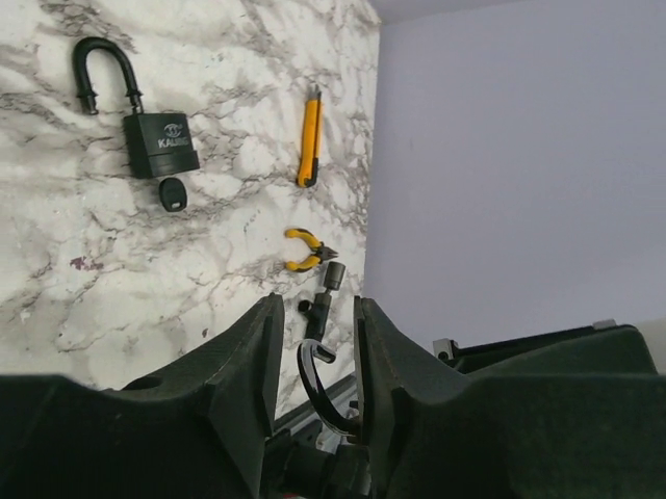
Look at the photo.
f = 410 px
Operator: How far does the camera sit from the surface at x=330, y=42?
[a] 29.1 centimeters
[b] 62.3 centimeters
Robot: b
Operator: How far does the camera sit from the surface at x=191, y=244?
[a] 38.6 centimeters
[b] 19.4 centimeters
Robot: a
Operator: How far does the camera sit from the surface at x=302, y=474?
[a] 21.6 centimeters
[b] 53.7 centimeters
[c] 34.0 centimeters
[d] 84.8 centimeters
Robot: b
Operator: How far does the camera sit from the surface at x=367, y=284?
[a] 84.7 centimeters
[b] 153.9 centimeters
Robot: a
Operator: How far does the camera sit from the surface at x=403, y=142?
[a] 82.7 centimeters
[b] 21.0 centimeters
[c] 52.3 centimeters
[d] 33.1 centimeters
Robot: a
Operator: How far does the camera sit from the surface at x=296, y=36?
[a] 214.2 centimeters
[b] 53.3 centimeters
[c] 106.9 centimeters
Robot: b
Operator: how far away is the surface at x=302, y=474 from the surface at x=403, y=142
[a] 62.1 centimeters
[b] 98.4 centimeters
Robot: a
